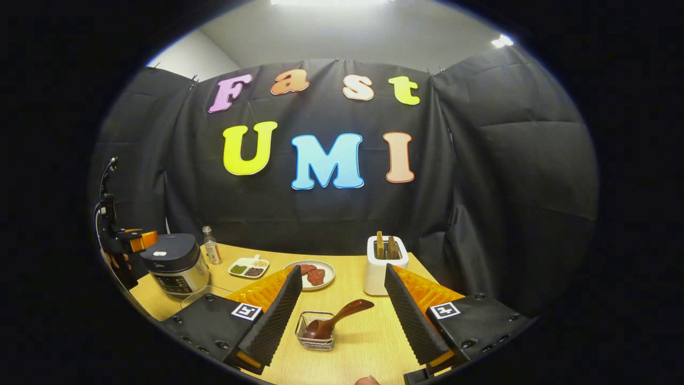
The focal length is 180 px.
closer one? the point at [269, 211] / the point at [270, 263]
The point at [270, 263]
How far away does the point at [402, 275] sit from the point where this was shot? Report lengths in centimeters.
11.6 cm
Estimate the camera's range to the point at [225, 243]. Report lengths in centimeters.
81.8 cm
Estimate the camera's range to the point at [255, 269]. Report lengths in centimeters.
58.7 cm
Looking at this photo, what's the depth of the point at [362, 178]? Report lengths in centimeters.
87.6 cm
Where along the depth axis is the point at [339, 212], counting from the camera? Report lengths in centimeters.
87.7 cm
